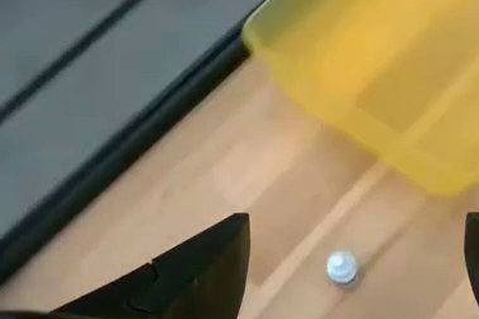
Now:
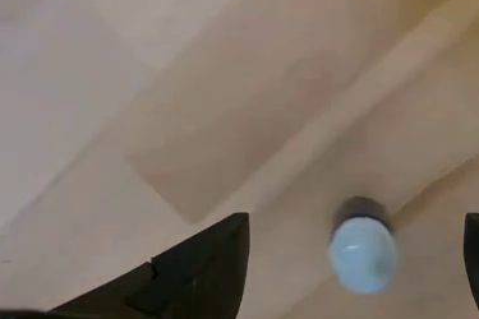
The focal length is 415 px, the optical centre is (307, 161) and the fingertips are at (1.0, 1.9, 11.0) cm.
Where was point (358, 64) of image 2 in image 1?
[336, 197]
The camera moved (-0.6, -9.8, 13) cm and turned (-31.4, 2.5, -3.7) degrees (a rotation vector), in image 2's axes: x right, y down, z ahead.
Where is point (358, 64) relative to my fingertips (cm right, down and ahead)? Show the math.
Same point in image 1: (336, 197)
Lens distortion: small
Without the rotation = (336, 197) rotated by (31.4, -2.5, 3.7) degrees = (325, -44)
Disparity in y = -44 - 64 = -108 px
Pixels from centre = -44 - 161 = -205 px
Depth = (focal length × move down - pixels from centre × move ahead) / disparity = (415 × (-9.8) - (-205) × 13) / (-108) = (-4067 - (-2665)) / (-108) = -1402 / (-108) = 13.0 cm
Right of the camera = (x - centre x) × depth / focal length = (358 - 307) × 13.0 / 415 = 1.6 cm
Down from the camera = (y - centre y) × depth / focal length = (64 - 161) × 13.0 / 415 = -3.0 cm
From the fingertips = (right, down, depth) - fingertips = (1.6, -3.0, 13.0) - (1.0, 1.9, 11.0) = (0.6, -4.9, 2.0) cm
Would closing now pinch that exact spot? no
